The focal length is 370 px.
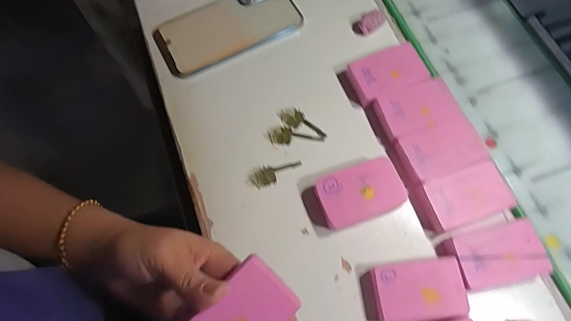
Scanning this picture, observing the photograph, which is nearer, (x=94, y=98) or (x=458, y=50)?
(x=458, y=50)

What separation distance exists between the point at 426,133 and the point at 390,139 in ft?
0.104

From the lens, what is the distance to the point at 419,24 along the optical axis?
0.398 metres

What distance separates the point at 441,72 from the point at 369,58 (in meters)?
0.074

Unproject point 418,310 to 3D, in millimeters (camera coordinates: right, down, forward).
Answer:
(103, 116, 295)

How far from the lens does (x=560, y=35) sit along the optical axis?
40.4 centimetres

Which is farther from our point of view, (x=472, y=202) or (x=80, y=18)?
(x=80, y=18)

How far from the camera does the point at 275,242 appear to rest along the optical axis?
1.099 feet

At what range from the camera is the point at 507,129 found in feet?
1.168

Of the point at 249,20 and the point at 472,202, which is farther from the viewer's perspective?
the point at 249,20

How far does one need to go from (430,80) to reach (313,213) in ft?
0.562

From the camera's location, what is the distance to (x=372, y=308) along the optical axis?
0.311 m

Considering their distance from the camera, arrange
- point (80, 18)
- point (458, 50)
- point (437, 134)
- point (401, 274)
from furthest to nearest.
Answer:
point (80, 18) > point (458, 50) > point (437, 134) > point (401, 274)

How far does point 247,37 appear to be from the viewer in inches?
15.56

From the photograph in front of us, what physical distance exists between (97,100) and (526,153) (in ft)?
4.201

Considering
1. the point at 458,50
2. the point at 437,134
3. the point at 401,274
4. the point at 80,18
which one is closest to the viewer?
the point at 401,274

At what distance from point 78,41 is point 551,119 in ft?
4.193

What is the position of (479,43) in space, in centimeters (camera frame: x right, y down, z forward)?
(20.0, -12.1, 38.8)

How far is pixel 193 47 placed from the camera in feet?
1.274

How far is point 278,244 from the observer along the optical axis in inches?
13.14

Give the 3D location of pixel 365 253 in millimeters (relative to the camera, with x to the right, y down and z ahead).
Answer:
(68, 80, 324)

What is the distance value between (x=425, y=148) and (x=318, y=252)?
5.28 inches

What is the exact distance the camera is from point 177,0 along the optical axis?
1.376 ft
